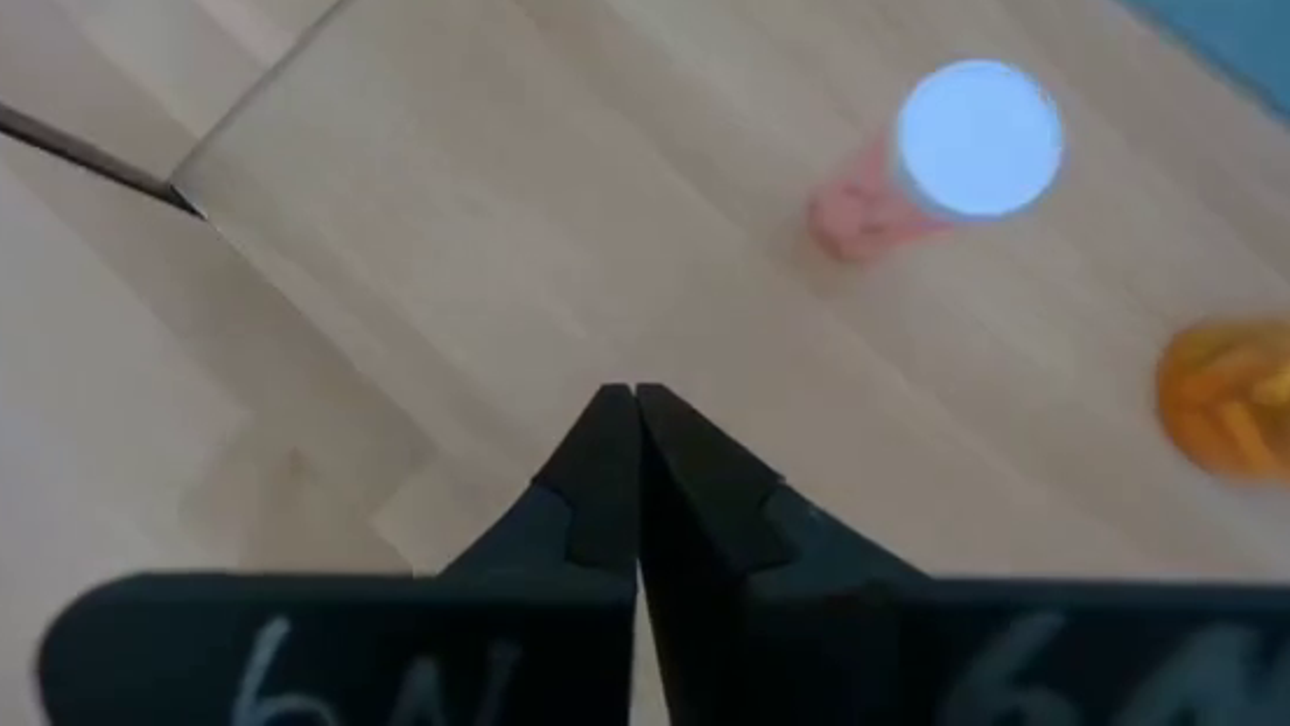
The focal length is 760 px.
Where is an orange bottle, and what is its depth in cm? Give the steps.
Location: (1232, 398)
Opposite edges: (1231, 318), (1231, 477)
Size in the image = 477 − 318 = 159 px
Real size ≈ 3.6 cm
Depth = focal length × real size / size in the image = 760 × 3.6 / 159 = 17.2 cm
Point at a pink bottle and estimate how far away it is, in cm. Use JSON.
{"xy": [955, 162], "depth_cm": 12.4}
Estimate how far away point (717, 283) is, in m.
0.183
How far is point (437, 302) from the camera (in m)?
0.186
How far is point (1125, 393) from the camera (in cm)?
17.4
